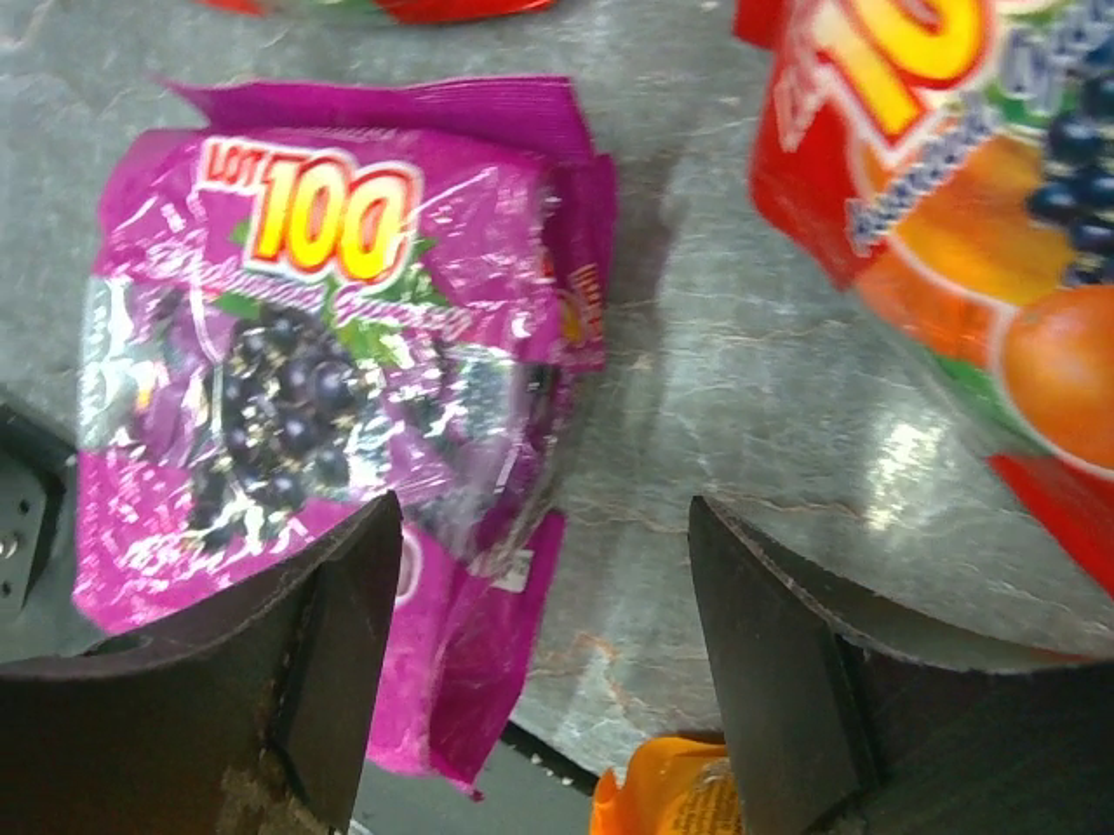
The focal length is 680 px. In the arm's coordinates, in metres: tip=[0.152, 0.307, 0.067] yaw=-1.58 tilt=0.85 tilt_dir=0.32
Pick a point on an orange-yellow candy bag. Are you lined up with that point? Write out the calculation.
Orange-yellow candy bag: at (679, 792)
Spot straight below the gripper: (612, 476)
Error right in the picture ≈ 0.025 m
Error up in the picture ≈ -0.077 m
Picture right, in the arm's axes = (cos(yaw), sin(yaw)) = (cos(-1.58), sin(-1.58)) = (-0.009, -1.000)
Picture up, in the arm's axes = (-sin(yaw), cos(yaw)) = (1.000, -0.009)
Move = error right × picture right + error up × picture up = 0.025 × (-0.009, -1.000) + (-0.077) × (1.000, -0.009) = (-0.077, -0.024) m
Goal = tip + move = (0.152, 0.307) + (-0.077, -0.024) = (0.075, 0.283) m
Distance to move = √((-0.077)² + (-0.024)²) = 0.081 m
Lined up (within 0.02 m)? 0.081 ≥ 0.02, so no
